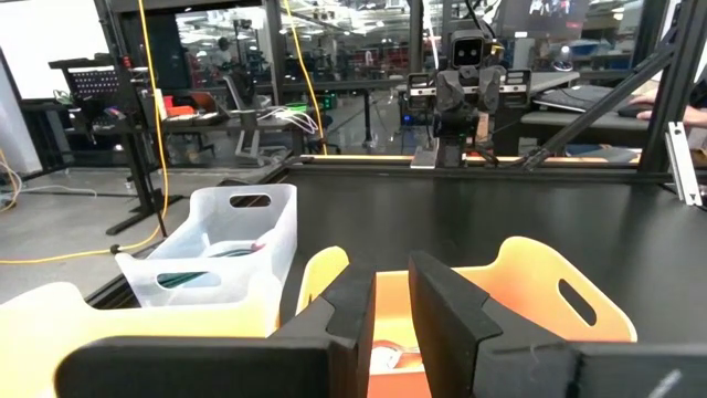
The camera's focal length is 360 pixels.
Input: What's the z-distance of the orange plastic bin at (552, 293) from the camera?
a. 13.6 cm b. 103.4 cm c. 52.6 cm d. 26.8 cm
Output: d
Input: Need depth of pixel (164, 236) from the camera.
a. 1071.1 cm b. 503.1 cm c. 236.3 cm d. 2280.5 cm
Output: c
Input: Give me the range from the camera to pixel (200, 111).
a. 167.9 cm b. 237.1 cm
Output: b
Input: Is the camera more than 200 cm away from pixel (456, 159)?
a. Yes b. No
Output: b
